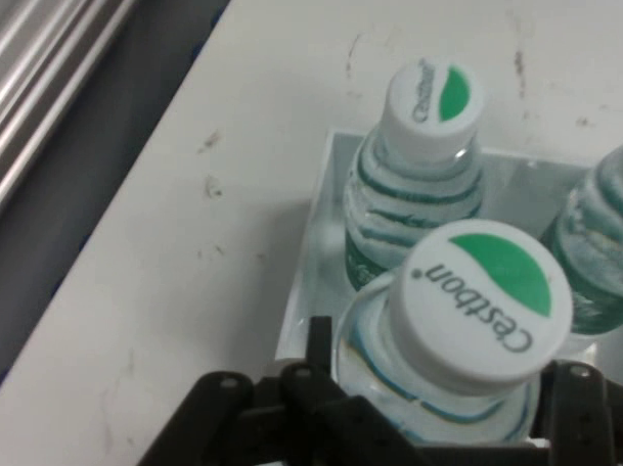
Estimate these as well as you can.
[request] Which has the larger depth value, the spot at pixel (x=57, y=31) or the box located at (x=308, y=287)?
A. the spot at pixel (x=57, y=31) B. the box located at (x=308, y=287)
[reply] A.
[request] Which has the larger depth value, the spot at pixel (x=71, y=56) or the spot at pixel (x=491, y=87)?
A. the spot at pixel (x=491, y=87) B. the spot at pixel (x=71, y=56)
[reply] B.
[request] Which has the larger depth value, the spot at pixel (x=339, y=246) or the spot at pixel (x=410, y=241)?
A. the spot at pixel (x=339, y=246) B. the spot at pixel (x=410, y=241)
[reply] A.
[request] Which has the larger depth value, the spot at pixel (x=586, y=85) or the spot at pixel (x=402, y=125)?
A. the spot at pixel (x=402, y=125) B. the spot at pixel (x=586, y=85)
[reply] B.
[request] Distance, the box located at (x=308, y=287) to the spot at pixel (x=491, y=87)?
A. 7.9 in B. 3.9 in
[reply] A.
